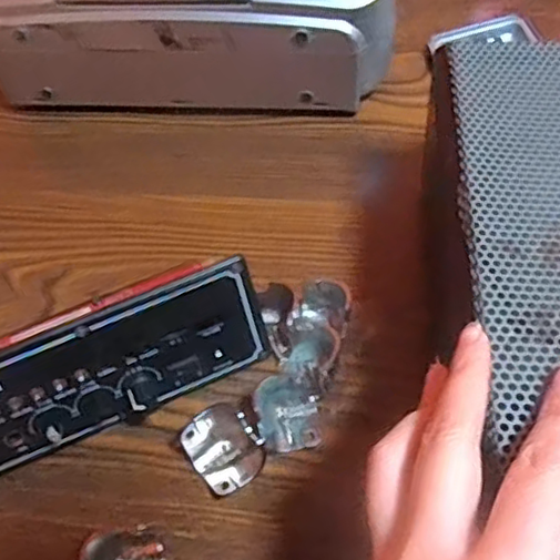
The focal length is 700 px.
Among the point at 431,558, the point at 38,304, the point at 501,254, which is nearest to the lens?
the point at 431,558

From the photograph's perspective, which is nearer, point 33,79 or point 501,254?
point 501,254

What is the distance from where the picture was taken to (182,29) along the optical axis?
415 mm

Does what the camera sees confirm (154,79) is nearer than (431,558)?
No

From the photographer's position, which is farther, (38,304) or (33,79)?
(33,79)

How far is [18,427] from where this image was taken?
0.317 metres

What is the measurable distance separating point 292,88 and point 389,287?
0.508ft

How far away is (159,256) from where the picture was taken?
0.404 metres

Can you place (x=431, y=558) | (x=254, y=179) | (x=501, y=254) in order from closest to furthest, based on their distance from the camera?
(x=431, y=558)
(x=501, y=254)
(x=254, y=179)

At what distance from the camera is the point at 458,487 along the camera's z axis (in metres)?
0.194

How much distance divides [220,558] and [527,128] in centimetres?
22.4

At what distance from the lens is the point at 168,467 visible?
32.5cm

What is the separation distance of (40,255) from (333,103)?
203 millimetres

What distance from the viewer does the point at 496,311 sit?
0.780ft

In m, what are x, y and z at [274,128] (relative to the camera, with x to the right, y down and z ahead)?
(-0.004, -0.101, 0.457)

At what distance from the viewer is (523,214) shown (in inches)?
10.33

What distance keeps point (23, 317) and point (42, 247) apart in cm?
5.0

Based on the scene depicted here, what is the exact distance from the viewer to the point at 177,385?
33.4 cm

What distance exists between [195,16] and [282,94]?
0.075 meters

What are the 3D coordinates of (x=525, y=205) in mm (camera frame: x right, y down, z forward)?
(95, -29, 265)

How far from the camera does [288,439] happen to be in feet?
1.065

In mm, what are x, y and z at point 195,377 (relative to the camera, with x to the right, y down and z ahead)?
(-40, 47, 337)

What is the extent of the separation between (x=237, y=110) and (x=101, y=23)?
102 mm
